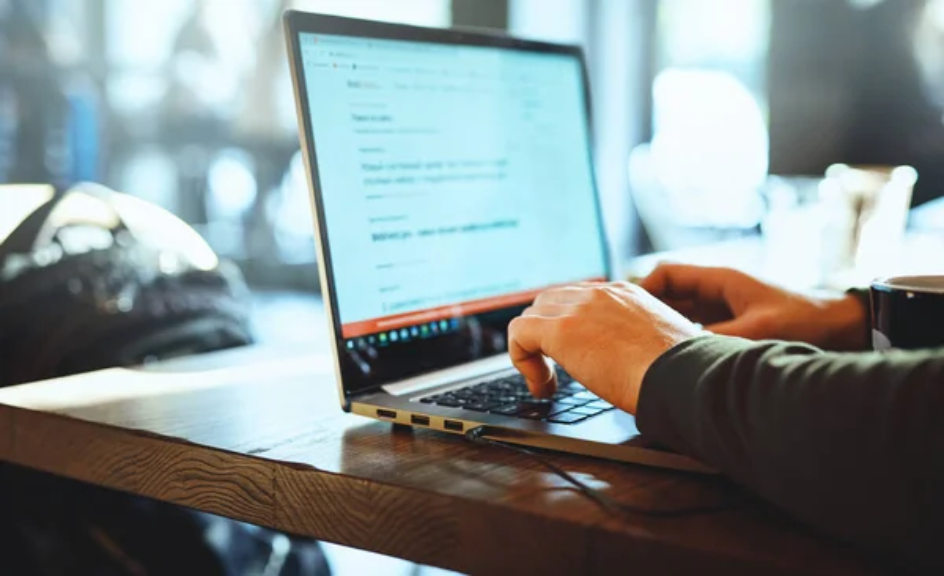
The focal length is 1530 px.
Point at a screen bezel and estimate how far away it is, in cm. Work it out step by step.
Pixel: (309, 142)
Endpoints: (346, 406), (422, 29)
Size in the image = √((422 - 346)² + (406 - 29)²) = 385 px
Physical size ≈ 21.4 cm
Distance = focal length · physical size / size in the image = 1530 · 21.4 / 385 = 85.0 cm
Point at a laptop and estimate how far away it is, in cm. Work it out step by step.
Pixel: (452, 225)
Endpoints: (389, 24), (521, 443)
Size in the image = √((521 - 389)² + (443 - 24)²) = 439 px
Physical size ≈ 25.5 cm
Distance = focal length · physical size / size in the image = 1530 · 25.5 / 439 = 88.9 cm
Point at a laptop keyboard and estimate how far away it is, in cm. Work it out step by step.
Pixel: (524, 402)
Endpoints: (420, 398), (612, 405)
Size in the image = √((612 - 420)² + (405 - 398)²) = 192 px
Physical size ≈ 10.1 cm
Distance = focal length · physical size / size in the image = 1530 · 10.1 / 192 = 80.5 cm
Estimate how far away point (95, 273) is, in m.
1.088
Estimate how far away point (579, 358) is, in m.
0.753
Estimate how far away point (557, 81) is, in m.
1.031
